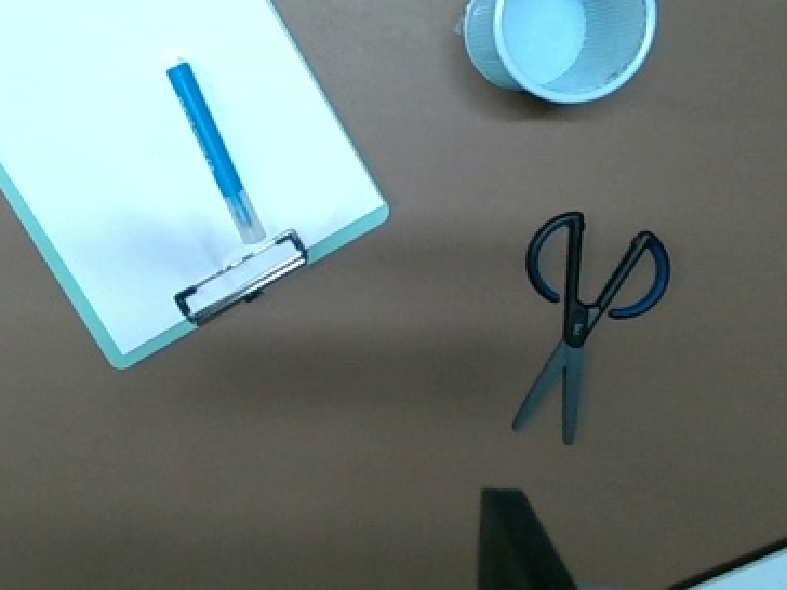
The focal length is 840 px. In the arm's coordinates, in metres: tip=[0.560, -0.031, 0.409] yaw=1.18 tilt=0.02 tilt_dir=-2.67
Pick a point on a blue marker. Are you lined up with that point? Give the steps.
Blue marker: pixel (184, 81)
Going straight down, the gripper lands at: (285, 231)
Error right in the image ≈ -0.064 m
Error up in the image ≈ 0.101 m
Image right, in the arm's axes = (cos(yaw), sin(yaw)) = (cos(1.18), sin(1.18)) = (0.381, 0.925)
Image up, in the arm's axes = (-sin(yaw), cos(yaw)) = (-0.925, 0.381)
Move = error right × image right + error up × image up = -0.064 × (0.381, 0.925) + 0.101 × (-0.925, 0.381) = (-0.118, -0.021) m
Target = tip + move = (0.560, -0.031) + (-0.118, -0.021) = (0.442, -0.052) m
Distance to move = √((-0.118)² + (-0.021)²) = 0.120 m
Lined up (within 0.02 m)? 0.120 ≥ 0.02, so no
